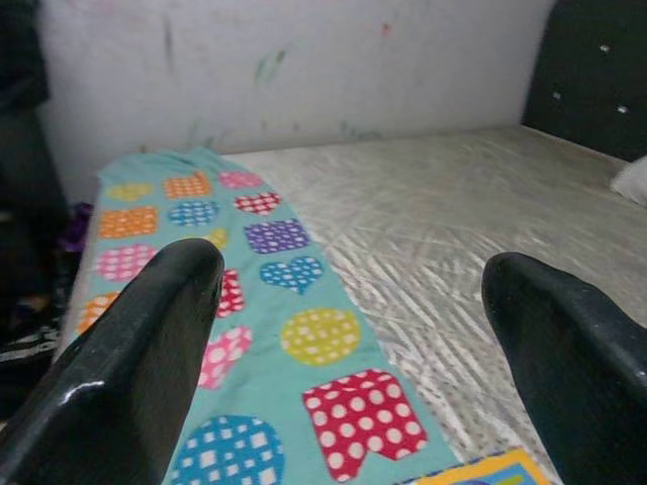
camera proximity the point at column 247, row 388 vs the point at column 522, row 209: The point at column 247, row 388.
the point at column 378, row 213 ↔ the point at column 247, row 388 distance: 572 mm.
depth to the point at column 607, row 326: 64 mm.
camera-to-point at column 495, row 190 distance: 1160 mm.
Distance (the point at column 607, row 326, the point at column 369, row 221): 913 mm.
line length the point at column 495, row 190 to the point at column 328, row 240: 562 mm.
